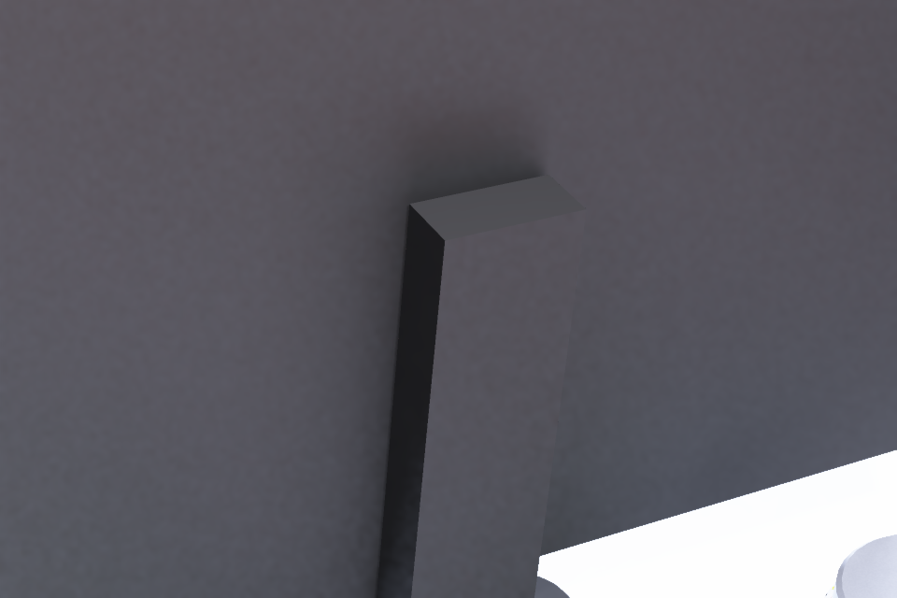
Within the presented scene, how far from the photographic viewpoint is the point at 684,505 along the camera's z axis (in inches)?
36.23

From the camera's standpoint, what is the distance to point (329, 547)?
2.726ft

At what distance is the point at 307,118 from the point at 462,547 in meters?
0.188

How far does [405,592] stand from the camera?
0.831 m

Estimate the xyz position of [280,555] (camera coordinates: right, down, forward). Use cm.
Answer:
(-6.1, 9.3, 82.1)

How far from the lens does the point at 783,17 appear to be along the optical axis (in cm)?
80.2

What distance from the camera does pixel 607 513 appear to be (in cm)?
89.9

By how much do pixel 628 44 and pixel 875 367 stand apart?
0.230 meters

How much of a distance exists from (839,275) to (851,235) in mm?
18

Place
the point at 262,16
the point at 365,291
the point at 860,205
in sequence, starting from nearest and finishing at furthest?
the point at 262,16 < the point at 365,291 < the point at 860,205

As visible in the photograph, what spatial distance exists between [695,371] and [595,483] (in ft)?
0.194

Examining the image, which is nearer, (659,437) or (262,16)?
(262,16)

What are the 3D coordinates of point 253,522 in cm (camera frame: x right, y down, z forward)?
(-7.0, 8.0, 80.5)

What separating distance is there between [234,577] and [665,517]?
0.642 feet

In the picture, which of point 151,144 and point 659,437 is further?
point 659,437

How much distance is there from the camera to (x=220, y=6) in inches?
26.92

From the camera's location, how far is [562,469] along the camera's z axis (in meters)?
0.872

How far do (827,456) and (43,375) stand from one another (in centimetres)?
36.9

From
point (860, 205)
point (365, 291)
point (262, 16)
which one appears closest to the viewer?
point (262, 16)

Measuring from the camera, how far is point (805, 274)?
882mm

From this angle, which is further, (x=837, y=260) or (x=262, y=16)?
(x=837, y=260)

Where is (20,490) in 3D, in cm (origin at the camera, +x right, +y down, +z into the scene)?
(-14.1, 6.3, 74.5)

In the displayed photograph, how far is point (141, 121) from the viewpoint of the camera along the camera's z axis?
69.2 cm
